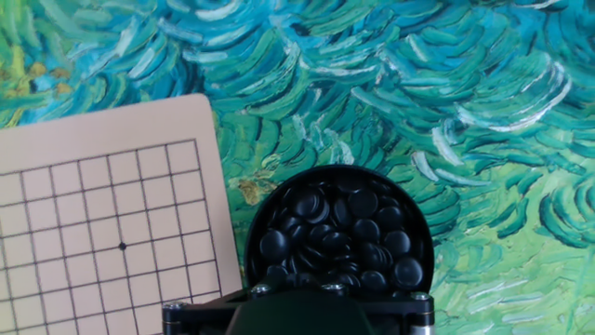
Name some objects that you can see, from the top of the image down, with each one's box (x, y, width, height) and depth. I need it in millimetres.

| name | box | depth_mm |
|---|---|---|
| black bowl | [245, 165, 189, 130] | 299 |
| black go stone | [337, 176, 27, 18] | 295 |
| black go stone | [287, 188, 36, 30] | 297 |
| black go stone | [349, 189, 29, 29] | 297 |
| black go stone | [378, 196, 22, 12] | 297 |
| black go stone | [333, 198, 19, 31] | 298 |
| black go stone | [307, 200, 23, 24] | 298 |
| black go stone | [376, 207, 28, 25] | 298 |
| black go stone | [278, 215, 26, 18] | 296 |
| black go stone | [352, 219, 28, 24] | 298 |
| black go stone | [308, 224, 27, 22] | 298 |
| black go stone | [287, 224, 23, 22] | 296 |
| black go stone | [259, 230, 30, 34] | 293 |
| black go stone | [384, 230, 27, 28] | 298 |
| black go stone | [322, 232, 28, 21] | 298 |
| black go stone | [358, 243, 30, 28] | 297 |
| black go stone | [391, 256, 32, 34] | 294 |
| black go stone | [267, 265, 21, 11] | 295 |
| black go stone | [361, 271, 27, 22] | 297 |
| black go stone | [337, 273, 25, 15] | 298 |

